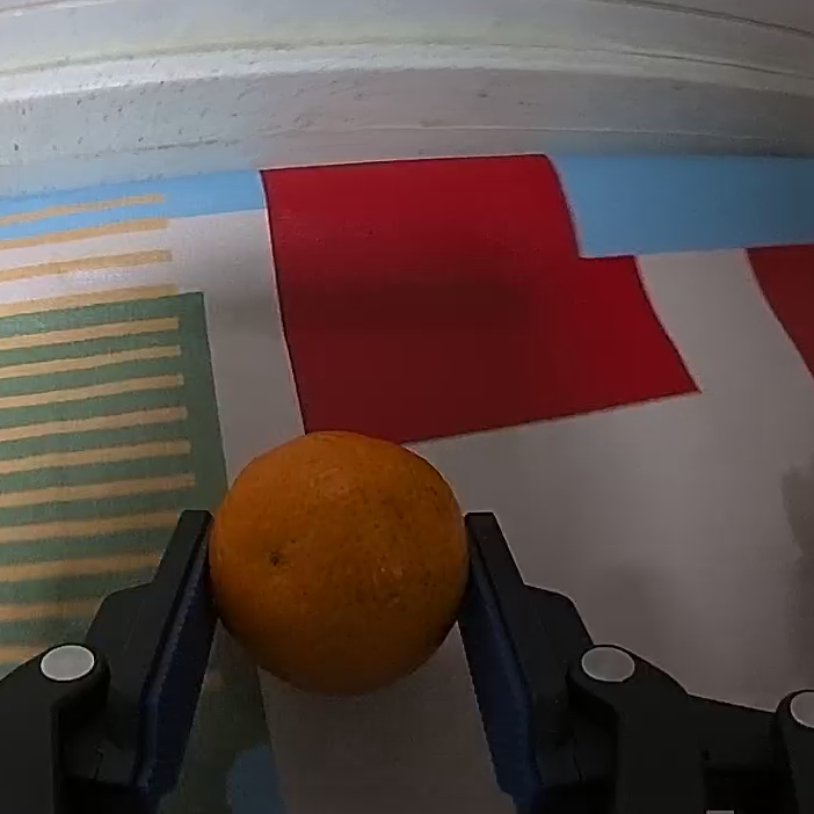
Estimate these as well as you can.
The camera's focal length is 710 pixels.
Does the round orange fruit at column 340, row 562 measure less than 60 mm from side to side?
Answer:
Yep
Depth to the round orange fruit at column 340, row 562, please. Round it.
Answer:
About 9 cm
